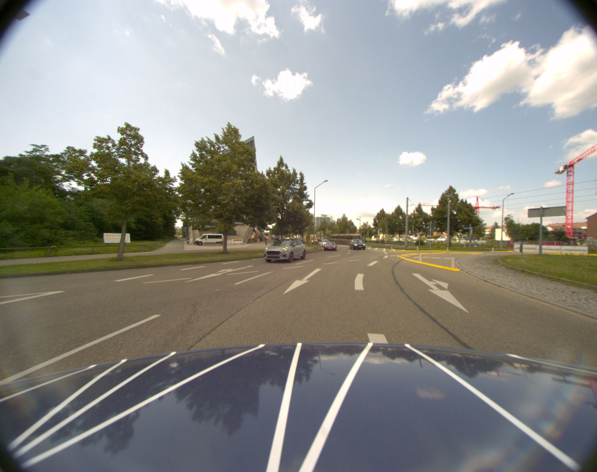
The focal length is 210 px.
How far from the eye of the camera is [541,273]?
840 centimetres

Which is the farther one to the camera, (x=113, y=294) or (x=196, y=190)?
(x=196, y=190)

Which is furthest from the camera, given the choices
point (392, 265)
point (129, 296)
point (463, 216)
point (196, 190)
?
point (463, 216)

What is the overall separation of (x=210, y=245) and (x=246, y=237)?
1302 cm

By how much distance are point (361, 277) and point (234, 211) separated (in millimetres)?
16596

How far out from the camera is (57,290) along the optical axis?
22.6ft

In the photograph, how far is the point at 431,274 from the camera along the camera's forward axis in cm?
960

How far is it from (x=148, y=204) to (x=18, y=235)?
53.2 feet

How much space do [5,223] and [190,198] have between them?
15149mm

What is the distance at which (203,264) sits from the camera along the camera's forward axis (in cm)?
1335

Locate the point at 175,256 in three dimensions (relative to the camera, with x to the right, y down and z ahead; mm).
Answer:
(-11178, 1601, 18862)

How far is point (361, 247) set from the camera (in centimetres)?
3233

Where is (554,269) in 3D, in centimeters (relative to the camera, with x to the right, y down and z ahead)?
(1175, 141, 965)

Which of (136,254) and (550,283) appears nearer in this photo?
(550,283)

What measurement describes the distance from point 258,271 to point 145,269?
6.13 m

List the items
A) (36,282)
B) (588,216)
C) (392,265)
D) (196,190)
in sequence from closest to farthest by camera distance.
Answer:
1. (36,282)
2. (392,265)
3. (196,190)
4. (588,216)

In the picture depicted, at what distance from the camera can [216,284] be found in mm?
7701

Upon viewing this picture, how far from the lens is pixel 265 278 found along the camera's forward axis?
875cm

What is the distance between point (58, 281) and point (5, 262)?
994 centimetres

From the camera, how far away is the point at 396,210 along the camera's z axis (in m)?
71.4

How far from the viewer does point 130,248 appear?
68.9 feet

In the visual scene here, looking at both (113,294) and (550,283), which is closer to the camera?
(113,294)

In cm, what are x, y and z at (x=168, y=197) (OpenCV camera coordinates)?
(-994, -311, 1588)
